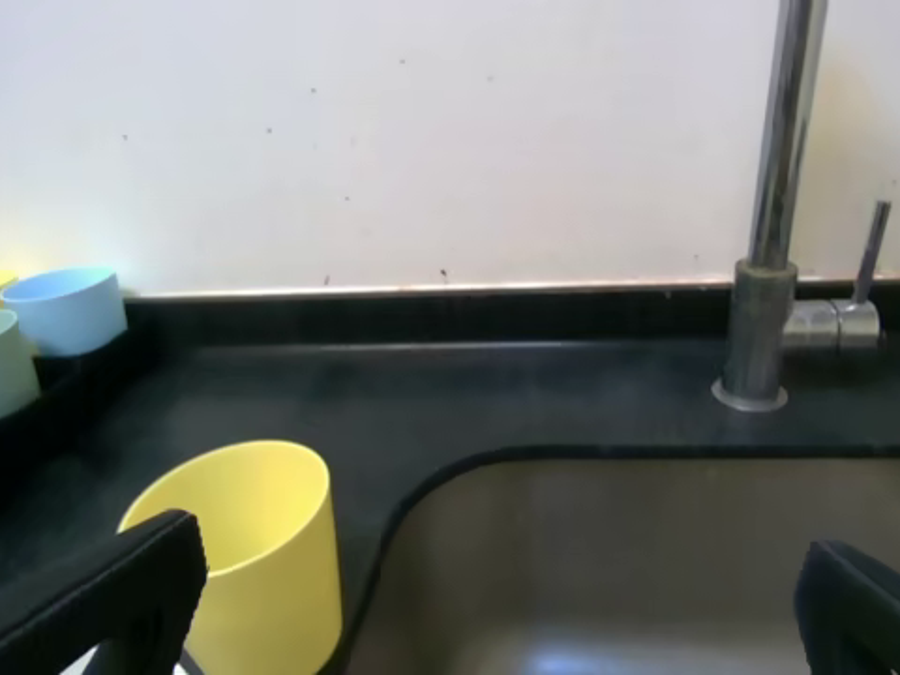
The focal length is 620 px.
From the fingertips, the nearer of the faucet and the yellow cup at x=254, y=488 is the yellow cup.
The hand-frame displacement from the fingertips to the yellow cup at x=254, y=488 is 4.4 inches to the left, 4.2 inches down and 5.3 inches forward.
